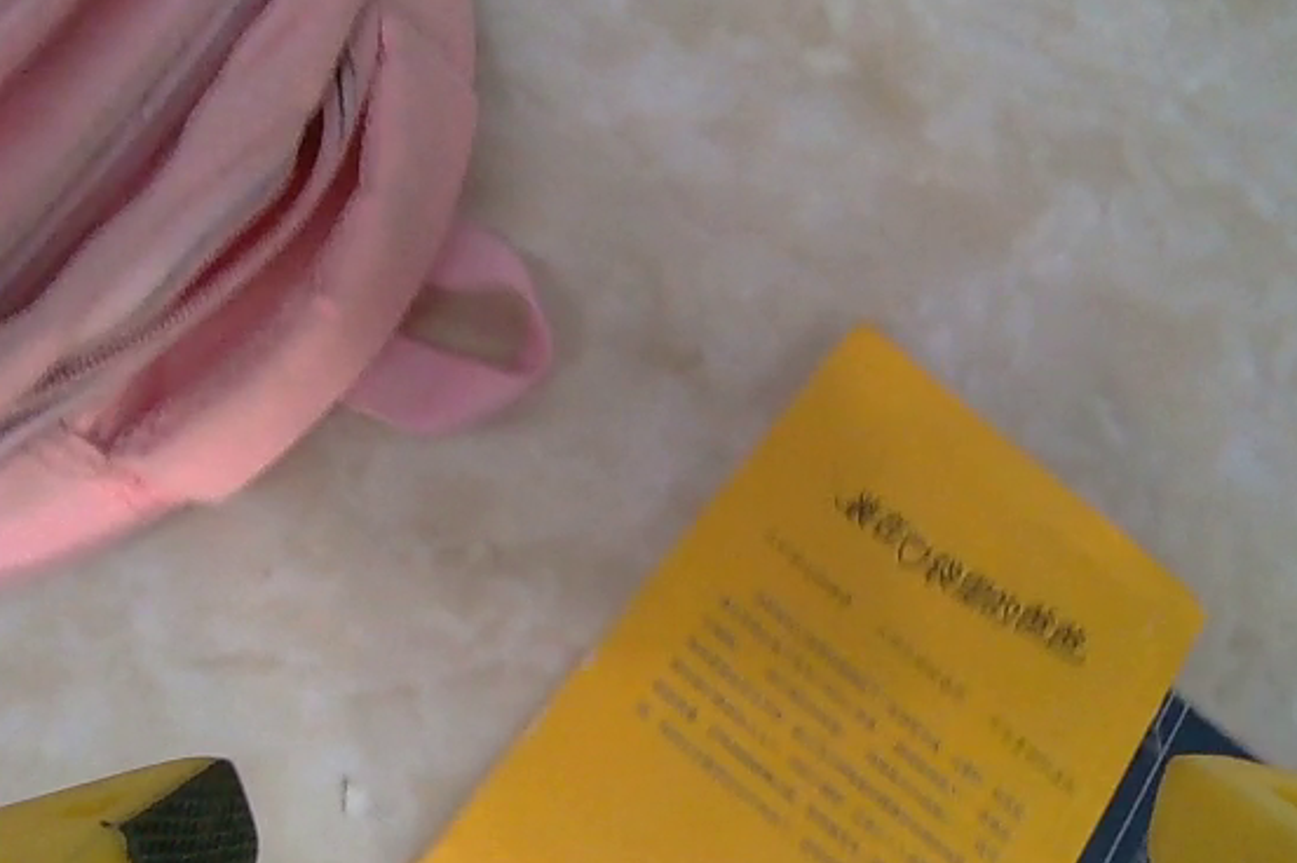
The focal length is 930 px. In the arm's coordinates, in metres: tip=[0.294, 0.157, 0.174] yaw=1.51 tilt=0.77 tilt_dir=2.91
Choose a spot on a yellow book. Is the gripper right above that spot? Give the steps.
Yellow book: at (861, 704)
Going straight down, the gripper lands at: (605, 773)
Error right in the picture ≈ 0.069 m
Error up in the picture ≈ 0.016 m
Picture right, in the arm's axes = (cos(yaw), sin(yaw)) = (cos(1.51), sin(1.51)) = (0.061, 0.998)
Picture up, in the arm's axes = (-sin(yaw), cos(yaw)) = (-0.998, 0.061)
Move = error right * picture right + error up * picture up = 0.069 * (0.061, 0.998) + 0.016 * (-0.998, 0.061) = (-0.012, 0.070) m
Goal = tip + move = (0.294, 0.157) + (-0.012, 0.070) = (0.282, 0.227) m
Length of the move = sqrt((-0.012)^2 + 0.070^2) = 0.071 m
Lined up (within 0.02 m)? 0.071 >= 0.02, so no
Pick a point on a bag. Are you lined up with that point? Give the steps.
Bag: at (158, 186)
Going straight down, the gripper lands at: (605, 773)
Error right in the picture ≈ -0.098 m
Error up in the picture ≈ 0.114 m
Picture right, in the arm's axes = (cos(yaw), sin(yaw)) = (cos(1.51), sin(1.51)) = (0.061, 0.998)
Picture up, in the arm's axes = (-sin(yaw), cos(yaw)) = (-0.998, 0.061)
Move = error right * picture right + error up * picture up = -0.098 * (0.061, 0.998) + 0.114 * (-0.998, 0.061) = (-0.120, -0.091) m
Goal = tip + move = (0.294, 0.157) + (-0.120, -0.091) = (0.174, 0.066) m
Length of the move = sqrt((-0.120)^2 + (-0.091)^2) = 0.151 m
Lined up (within 0.02 m)? 0.151 >= 0.02, so no
